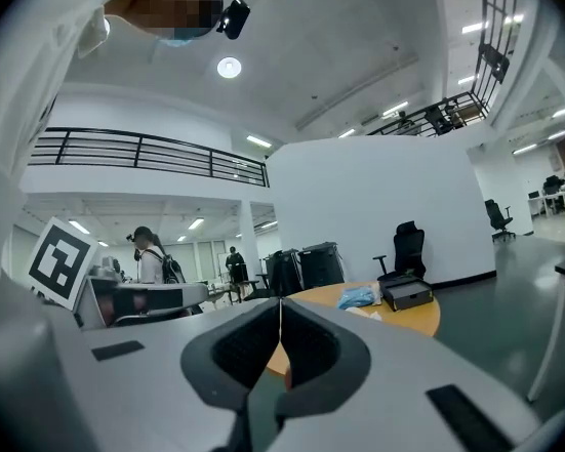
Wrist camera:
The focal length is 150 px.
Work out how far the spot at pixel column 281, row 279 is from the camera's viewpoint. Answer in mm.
Looks like 2495 millimetres.
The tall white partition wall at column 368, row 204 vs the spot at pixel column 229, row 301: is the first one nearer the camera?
Yes
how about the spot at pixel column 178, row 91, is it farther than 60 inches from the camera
Yes
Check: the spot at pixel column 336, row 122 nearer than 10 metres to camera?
Yes
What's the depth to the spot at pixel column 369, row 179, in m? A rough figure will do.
That's 2.24 metres.
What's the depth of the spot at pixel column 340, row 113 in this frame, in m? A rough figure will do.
Roughly 4.96 metres from the viewpoint.
